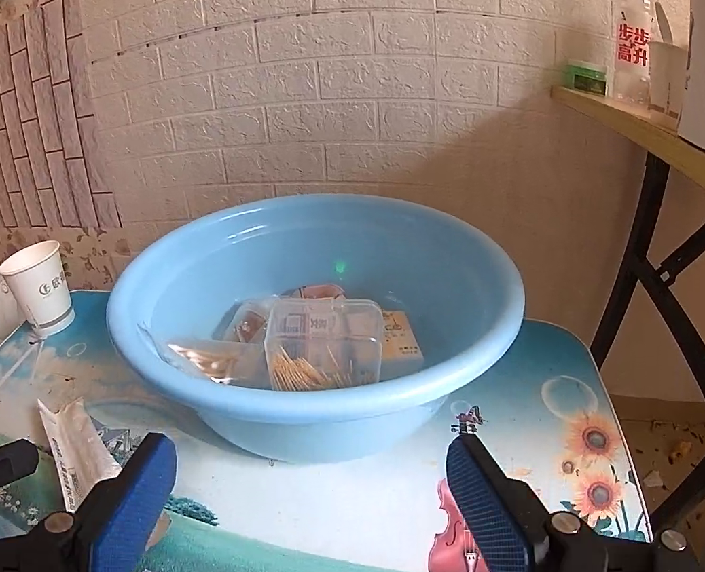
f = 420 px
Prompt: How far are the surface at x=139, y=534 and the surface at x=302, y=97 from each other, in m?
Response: 0.70 m

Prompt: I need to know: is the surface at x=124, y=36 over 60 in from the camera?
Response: No

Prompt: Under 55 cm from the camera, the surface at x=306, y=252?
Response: Yes

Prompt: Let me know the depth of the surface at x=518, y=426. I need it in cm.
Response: 26 cm

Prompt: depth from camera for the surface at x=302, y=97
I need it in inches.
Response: 26 in

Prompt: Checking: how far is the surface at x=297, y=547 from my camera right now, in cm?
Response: 18 cm

